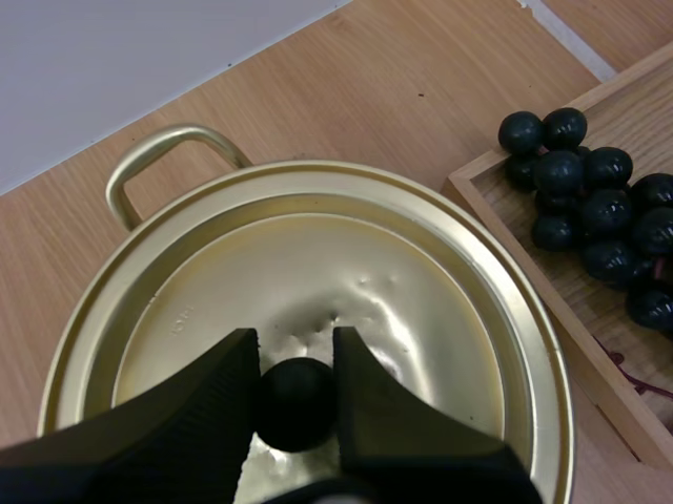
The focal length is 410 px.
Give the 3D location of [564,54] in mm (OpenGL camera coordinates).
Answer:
(138, 124, -254)

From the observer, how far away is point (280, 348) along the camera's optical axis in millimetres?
145

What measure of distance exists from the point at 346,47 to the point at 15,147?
224 mm

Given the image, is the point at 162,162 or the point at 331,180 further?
the point at 162,162

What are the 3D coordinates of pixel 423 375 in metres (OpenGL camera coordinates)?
(0.027, -0.042, -0.138)

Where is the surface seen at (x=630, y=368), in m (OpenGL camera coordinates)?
(0.137, -0.056, -0.193)

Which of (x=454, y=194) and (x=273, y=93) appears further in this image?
(x=273, y=93)

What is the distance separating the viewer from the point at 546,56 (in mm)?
254

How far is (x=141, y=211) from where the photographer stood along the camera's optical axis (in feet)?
0.800

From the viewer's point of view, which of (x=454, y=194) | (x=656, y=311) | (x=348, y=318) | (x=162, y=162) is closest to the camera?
(x=348, y=318)

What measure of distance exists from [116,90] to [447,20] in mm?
224

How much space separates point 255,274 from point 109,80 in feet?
0.700

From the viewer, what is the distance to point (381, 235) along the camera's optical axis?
0.154 m

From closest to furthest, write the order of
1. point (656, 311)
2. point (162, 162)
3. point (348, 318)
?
point (348, 318), point (656, 311), point (162, 162)

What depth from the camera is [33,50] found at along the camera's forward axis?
0.932 feet

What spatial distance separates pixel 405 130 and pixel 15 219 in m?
0.244

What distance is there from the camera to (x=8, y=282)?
0.237 meters

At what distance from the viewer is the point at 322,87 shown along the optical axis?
0.260 meters

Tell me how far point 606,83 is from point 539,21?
7.4cm

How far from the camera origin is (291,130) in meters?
0.253

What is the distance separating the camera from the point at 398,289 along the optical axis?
14.7cm

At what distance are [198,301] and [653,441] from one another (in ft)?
0.641

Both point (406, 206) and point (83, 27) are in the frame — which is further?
point (83, 27)
